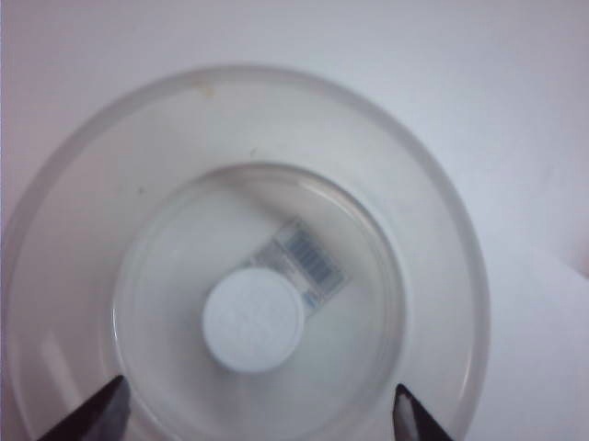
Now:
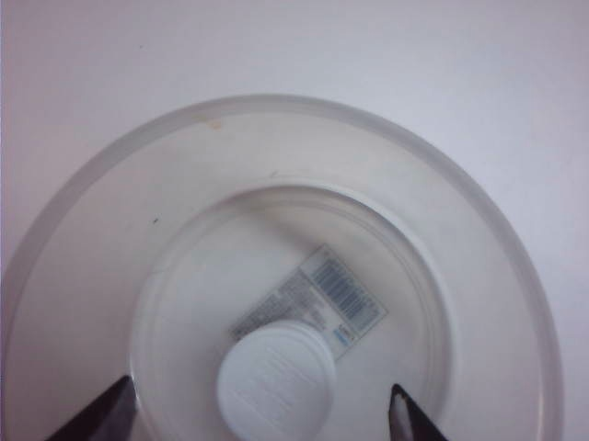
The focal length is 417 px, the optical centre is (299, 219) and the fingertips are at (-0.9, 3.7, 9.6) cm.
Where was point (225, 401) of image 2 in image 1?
[208, 330]
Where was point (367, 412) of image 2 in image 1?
[331, 360]
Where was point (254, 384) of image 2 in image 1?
[235, 316]
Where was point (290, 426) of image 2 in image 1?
[265, 352]
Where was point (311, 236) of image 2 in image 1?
[285, 209]
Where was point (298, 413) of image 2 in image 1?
[273, 342]
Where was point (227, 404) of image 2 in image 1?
[211, 332]
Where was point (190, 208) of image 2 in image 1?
[175, 178]
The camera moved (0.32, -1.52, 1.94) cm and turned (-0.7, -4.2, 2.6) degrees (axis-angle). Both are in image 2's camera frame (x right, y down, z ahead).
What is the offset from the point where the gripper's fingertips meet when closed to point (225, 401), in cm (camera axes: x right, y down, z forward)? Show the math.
Match in image 1: (208, 330)
Lens distortion: small
Corrected for the turn = (208, 330) rotated by (0.7, 4.2, -2.6) degrees = (245, 326)
Parallax in y = 326 - 401 = -75 px
Pixels from centre = 326 - 219 = 107 px
Depth = (focal length * move down - pixels from centre * move ahead) / parallax = (417 * (-1.52) - 107 * 1.94) / (-75) = (-633.84 - 207.58) / (-75) = -841.42 / (-75) = 11.2 cm
Right of the camera = (x - centre x) * depth / focal length = (225 - 299) * 11.2 / 417 = -2.0 cm
Down from the camera = (y - centre y) * depth / focal length = (401 - 219) * 11.2 / 417 = 4.9 cm
From the fingertips = (right, down, depth) - fingertips = (-2.0, 4.9, 11.2) - (-0.9, 3.7, 9.6) = (-1.1, 1.2, 1.6) cm
If I closed now, would that point be between the fingertips? no
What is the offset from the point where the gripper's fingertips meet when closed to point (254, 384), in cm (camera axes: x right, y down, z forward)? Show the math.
Match in image 1: (235, 316)
Lens distortion: small
Corrected for the turn = (235, 316) rotated by (0.7, 4.2, -2.6) degrees = (270, 312)
Parallax in y = 312 - 384 = -72 px
Pixels from centre = 312 - 219 = 93 px
Depth = (focal length * move down - pixels from centre * move ahead) / parallax = (417 * (-1.52) - 93 * 1.94) / (-72) = (-633.84 - 180.42) / (-72) = -814.26 / (-72) = 11.3 cm
Right of the camera = (x - centre x) * depth / focal length = (254 - 299) * 11.3 / 417 = -1.2 cm
Down from the camera = (y - centre y) * depth / focal length = (384 - 219) * 11.3 / 417 = 4.5 cm
From the fingertips = (right, down, depth) - fingertips = (-1.2, 4.5, 11.3) - (-0.9, 3.7, 9.6) = (-0.3, 0.8, 1.7) cm
If I closed now, would that point be between the fingertips? maybe
